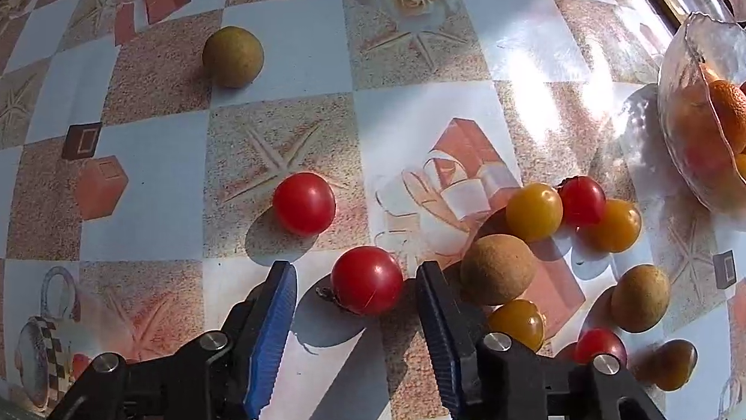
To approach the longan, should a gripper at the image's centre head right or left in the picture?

Right

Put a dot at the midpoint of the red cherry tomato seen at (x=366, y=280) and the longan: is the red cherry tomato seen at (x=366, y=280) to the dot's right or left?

Left

